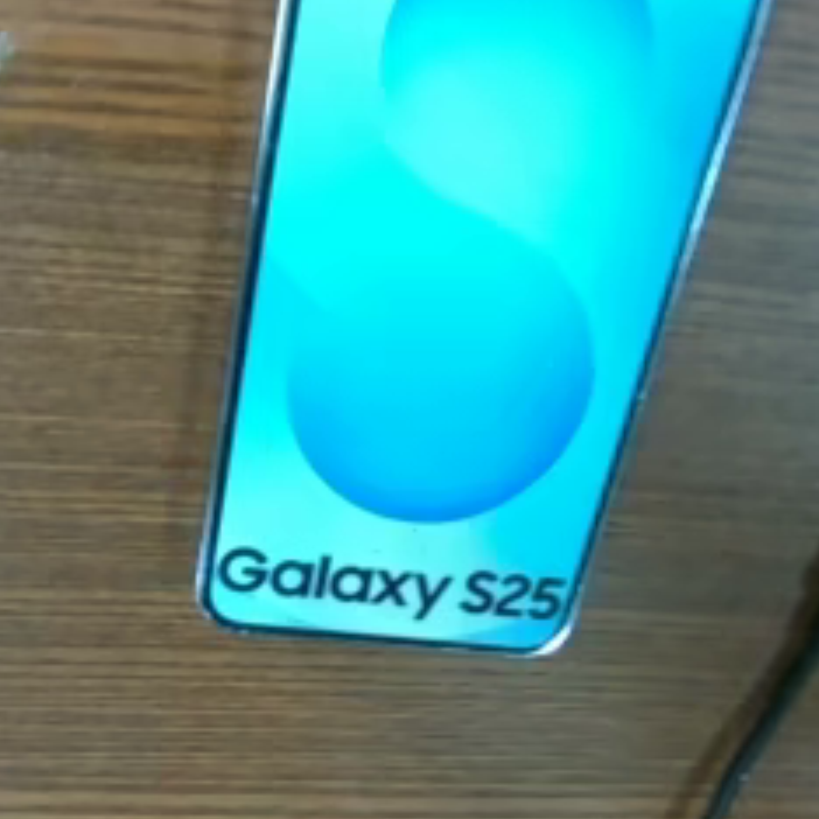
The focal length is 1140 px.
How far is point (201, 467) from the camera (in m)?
0.20
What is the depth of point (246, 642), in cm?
21.6
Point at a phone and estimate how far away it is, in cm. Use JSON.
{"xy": [519, 54], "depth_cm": 16.5}
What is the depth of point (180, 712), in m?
0.22
